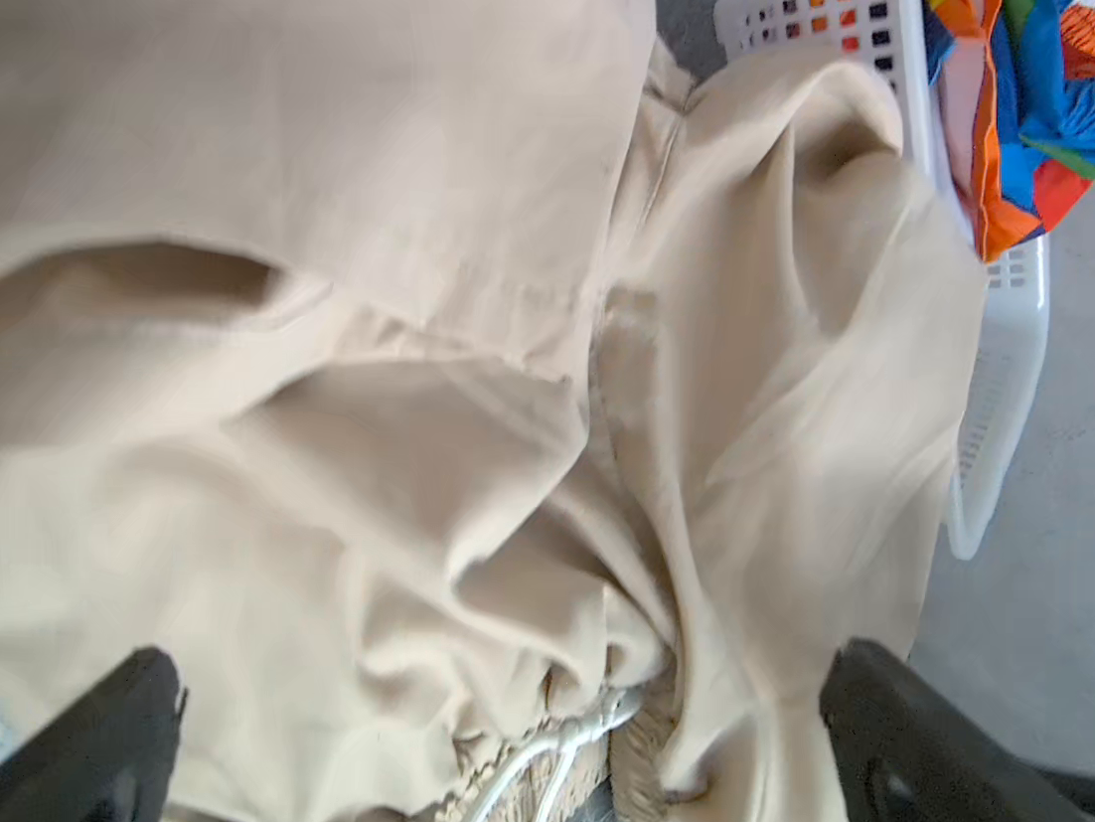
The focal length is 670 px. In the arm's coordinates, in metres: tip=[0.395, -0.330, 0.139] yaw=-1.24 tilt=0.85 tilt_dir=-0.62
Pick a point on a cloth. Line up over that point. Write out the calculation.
Cloth: pixel (276, 358)
Where the gripper would land: (219, 526)
Error right in the image: about 0.009 m
Error up in the image: about 0.040 m
Image right, in the arm's axes = (cos(yaw), sin(yaw)) = (cos(-1.24), sin(-1.24)) = (0.325, -0.946)
Image up, in the arm's axes = (-sin(yaw), cos(yaw)) = (0.946, 0.325)
Move = error right * image right + error up * image up = 0.009 * (0.325, -0.946) + 0.040 * (0.946, 0.325) = (0.041, 0.004) m
New position = tip + move = (0.395, -0.330) + (0.041, 0.004) = (0.436, -0.326) m
Length of the move = sqrt(0.041^2 + 0.004^2) = 0.041 m
Lined up to begin with (within 0.02 m)? 0.041 >= 0.02, so no
